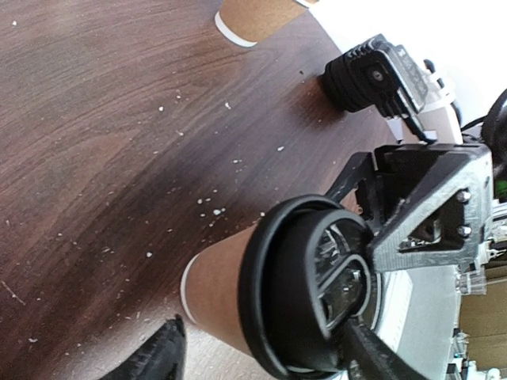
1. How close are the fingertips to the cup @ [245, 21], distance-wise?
Around 27.8 centimeters
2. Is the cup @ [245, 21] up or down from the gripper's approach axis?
Up
